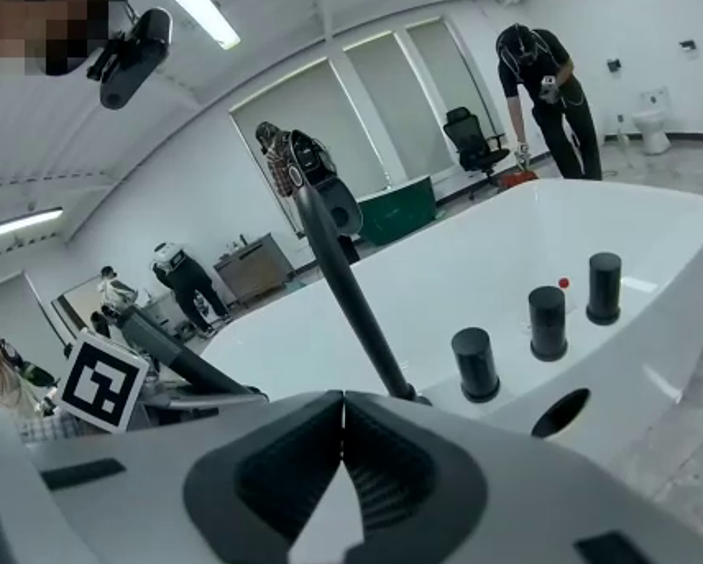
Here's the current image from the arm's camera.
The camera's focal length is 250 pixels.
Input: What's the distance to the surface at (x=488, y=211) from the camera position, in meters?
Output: About 0.847 m from the camera.
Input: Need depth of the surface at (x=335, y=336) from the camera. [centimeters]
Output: 94.0 cm from the camera.
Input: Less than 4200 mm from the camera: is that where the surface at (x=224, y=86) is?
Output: yep
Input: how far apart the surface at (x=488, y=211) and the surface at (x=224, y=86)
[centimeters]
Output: The distance is about 337.3 cm.
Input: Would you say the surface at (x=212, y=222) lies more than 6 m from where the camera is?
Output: nope
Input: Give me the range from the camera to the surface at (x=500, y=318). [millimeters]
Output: Maybe 893 mm.
